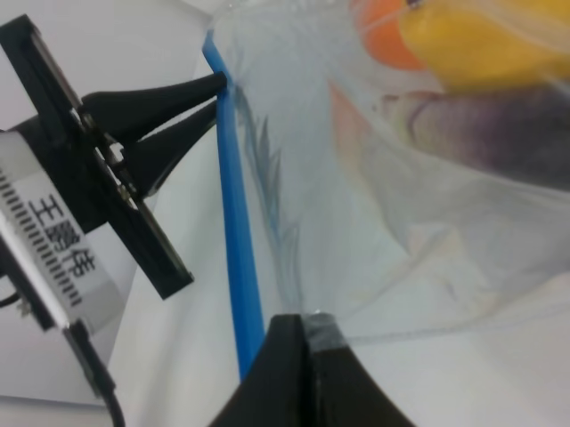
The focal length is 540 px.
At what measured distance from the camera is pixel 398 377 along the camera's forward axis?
285 mm

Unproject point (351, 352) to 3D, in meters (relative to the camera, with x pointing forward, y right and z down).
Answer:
(0.098, 0.012, 0.025)

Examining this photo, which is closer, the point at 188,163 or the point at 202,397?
the point at 202,397

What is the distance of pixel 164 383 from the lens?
549 mm

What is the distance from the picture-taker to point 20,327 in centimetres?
75.9

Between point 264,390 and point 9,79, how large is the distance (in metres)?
0.699

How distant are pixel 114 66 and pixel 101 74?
21 mm

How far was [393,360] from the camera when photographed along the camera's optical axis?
0.290 metres

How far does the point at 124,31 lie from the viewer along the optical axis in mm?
726

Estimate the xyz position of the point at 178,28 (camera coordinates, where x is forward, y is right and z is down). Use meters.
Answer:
(0.761, -0.151, -0.260)

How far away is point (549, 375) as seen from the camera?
0.215 metres

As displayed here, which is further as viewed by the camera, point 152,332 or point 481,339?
point 152,332

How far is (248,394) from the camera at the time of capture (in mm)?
85

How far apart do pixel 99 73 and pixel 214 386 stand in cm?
46.3

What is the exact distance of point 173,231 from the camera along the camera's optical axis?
649 mm

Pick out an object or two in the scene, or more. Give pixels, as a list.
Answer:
- dark purple fruit (503, 125)
- yellow fruit (481, 40)

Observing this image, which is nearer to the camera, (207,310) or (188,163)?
(207,310)
